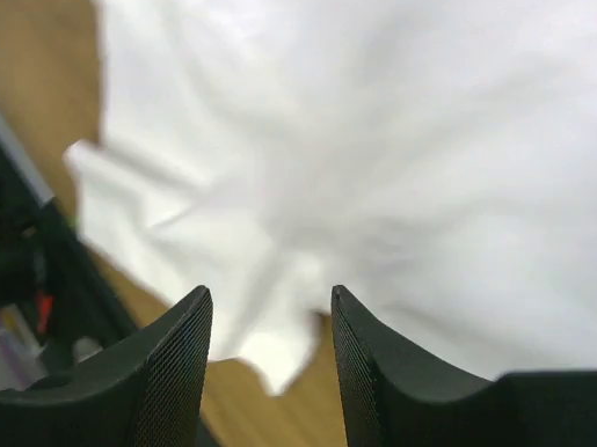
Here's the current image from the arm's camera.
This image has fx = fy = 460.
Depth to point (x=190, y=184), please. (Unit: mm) 231 mm
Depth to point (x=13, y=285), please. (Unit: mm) 287 mm
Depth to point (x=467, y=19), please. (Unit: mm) 152 mm
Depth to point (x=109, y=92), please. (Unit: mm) 251 mm
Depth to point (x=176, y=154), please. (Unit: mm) 232 mm
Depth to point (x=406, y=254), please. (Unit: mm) 173 mm
